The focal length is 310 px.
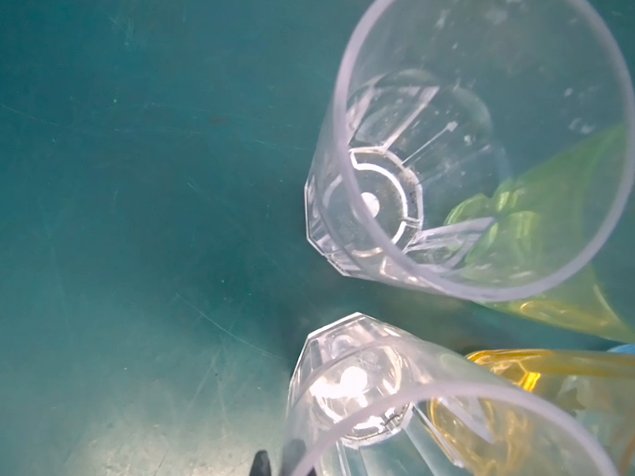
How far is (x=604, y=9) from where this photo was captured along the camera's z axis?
229 mm

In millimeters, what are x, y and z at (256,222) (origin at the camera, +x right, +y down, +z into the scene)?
(-33, -6, 162)

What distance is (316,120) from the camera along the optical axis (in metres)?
0.178

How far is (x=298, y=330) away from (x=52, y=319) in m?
0.121

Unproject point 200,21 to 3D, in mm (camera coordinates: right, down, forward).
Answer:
(-62, -102, 170)

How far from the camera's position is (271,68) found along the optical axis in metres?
0.176

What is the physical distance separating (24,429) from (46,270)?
0.071 m

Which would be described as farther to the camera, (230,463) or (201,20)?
(201,20)

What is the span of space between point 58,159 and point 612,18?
0.319 metres

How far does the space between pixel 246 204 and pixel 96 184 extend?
0.244 ft

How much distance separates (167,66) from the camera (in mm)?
163

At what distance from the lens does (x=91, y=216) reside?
0.143m

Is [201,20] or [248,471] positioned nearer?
[248,471]

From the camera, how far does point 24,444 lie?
0.120 m

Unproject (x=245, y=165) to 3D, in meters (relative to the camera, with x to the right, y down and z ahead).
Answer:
(-0.039, -0.034, 0.165)

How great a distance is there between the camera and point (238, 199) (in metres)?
0.162

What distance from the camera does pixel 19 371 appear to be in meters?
0.125

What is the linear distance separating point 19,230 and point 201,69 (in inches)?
4.57

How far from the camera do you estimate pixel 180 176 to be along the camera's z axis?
156mm

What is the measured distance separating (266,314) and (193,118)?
101 millimetres
